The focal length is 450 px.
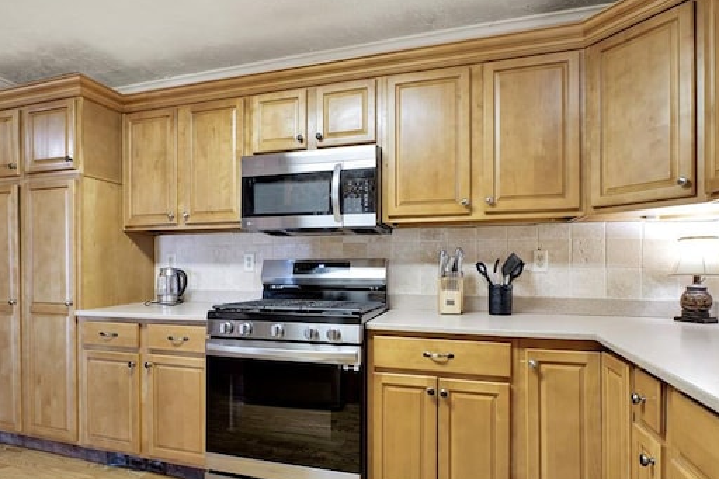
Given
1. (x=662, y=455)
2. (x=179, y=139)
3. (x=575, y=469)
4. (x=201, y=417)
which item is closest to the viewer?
(x=662, y=455)

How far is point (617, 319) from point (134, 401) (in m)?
2.51

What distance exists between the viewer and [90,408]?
96.5 inches

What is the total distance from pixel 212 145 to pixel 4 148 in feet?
4.44

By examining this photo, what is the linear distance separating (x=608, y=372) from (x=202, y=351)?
1.82m

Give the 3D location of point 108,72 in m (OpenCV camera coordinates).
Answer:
(-1.65, -1.10, 2.91)

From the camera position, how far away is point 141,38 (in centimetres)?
250

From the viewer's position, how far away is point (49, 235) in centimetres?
258

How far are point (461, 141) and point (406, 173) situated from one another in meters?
0.30

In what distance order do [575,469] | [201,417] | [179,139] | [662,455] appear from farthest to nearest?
[179,139]
[201,417]
[575,469]
[662,455]

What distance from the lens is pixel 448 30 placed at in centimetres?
249

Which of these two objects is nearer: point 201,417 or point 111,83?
point 201,417

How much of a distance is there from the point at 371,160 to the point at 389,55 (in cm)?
53

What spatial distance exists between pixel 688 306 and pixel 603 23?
129 cm

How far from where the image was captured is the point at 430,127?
229 centimetres

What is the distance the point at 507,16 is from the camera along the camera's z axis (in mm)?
2388

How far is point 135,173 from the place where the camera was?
2.78m

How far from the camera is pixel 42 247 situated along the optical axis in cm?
260

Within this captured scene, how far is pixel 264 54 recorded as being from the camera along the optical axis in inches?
108

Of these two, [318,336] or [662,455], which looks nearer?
[662,455]

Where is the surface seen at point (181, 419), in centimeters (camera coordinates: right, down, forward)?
(-94, 95, 229)

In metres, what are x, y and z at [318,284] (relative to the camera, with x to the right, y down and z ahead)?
(-0.25, 0.27, 2.68)

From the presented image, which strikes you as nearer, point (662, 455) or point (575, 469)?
point (662, 455)
